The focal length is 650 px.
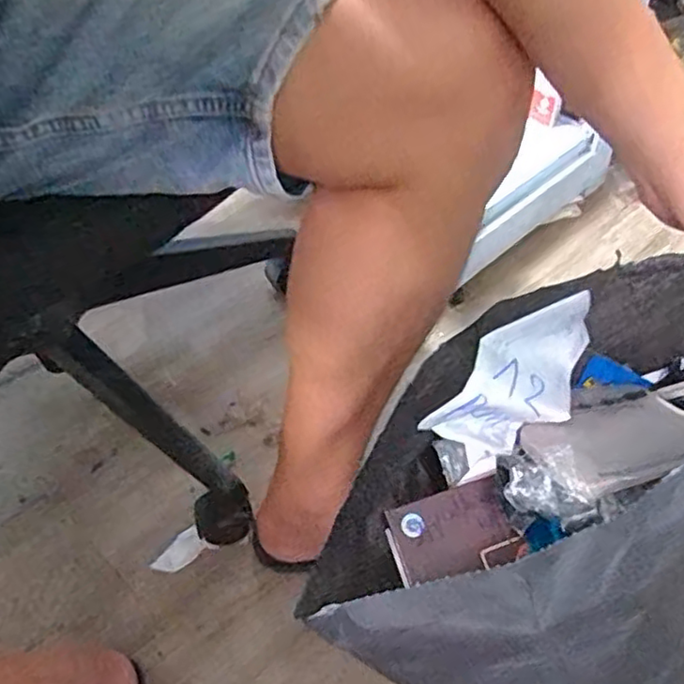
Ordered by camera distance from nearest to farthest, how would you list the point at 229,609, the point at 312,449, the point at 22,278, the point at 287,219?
1. the point at 312,449
2. the point at 229,609
3. the point at 22,278
4. the point at 287,219

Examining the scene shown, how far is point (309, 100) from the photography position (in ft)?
1.351

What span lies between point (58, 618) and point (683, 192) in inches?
27.49

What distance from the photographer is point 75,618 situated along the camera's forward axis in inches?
27.30

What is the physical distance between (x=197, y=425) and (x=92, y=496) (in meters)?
0.143

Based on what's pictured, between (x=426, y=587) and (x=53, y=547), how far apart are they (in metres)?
0.541

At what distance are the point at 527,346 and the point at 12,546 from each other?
2.045 feet

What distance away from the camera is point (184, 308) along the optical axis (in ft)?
3.235

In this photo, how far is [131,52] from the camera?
16.62 inches

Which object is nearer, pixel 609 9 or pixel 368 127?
pixel 609 9

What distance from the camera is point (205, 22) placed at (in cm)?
40.8

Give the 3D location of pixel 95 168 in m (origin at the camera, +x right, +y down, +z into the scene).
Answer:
(-0.154, -0.106, 0.473)

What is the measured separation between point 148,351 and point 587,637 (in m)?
0.746

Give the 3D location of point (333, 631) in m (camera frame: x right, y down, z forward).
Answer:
(-0.005, 0.174, 0.372)

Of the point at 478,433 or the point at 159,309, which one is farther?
the point at 159,309

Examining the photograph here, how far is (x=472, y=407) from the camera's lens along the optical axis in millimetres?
398

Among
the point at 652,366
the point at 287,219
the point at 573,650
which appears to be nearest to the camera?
the point at 573,650

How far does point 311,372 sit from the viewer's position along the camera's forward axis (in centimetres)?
52.0

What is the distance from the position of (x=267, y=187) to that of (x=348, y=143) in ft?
0.215

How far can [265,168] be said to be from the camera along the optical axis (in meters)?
0.440

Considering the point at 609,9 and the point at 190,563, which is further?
the point at 190,563

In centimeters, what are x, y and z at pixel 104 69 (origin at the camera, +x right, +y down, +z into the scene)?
(-13.1, -15.0, 42.6)

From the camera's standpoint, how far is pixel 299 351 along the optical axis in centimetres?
52.3
